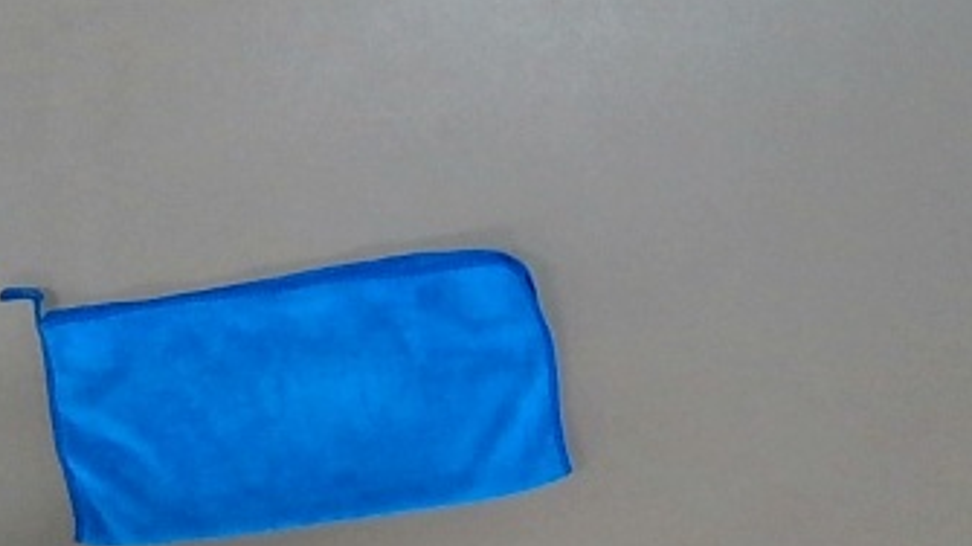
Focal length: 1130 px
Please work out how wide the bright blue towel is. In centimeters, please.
~15.2 cm
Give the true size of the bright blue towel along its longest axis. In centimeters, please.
~30.2 cm
